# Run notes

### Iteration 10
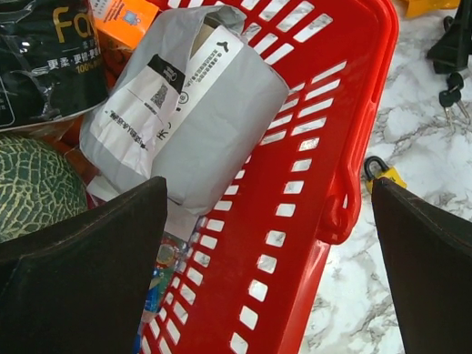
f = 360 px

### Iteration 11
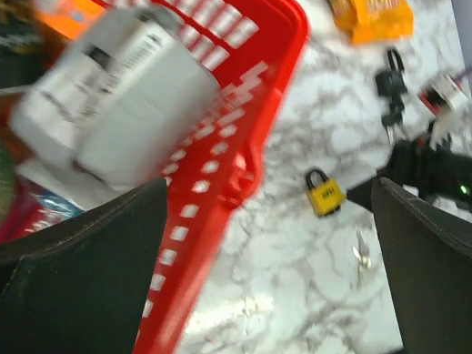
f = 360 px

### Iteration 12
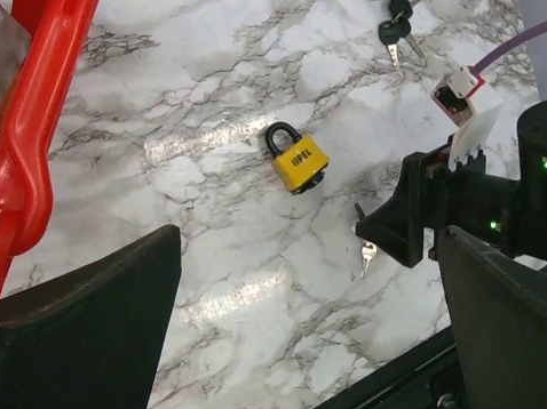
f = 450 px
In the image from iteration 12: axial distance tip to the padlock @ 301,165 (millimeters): 206

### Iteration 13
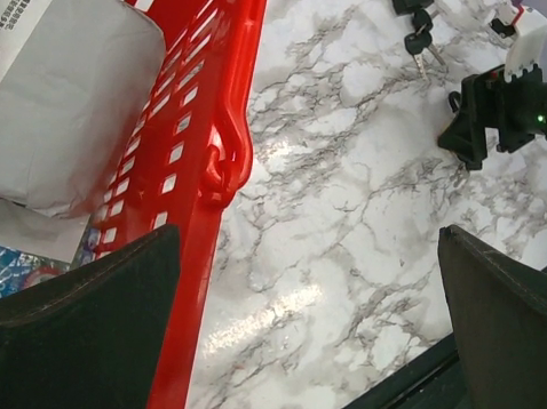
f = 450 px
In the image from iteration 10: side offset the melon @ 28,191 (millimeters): left by 142
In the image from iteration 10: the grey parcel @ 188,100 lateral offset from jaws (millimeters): left by 55
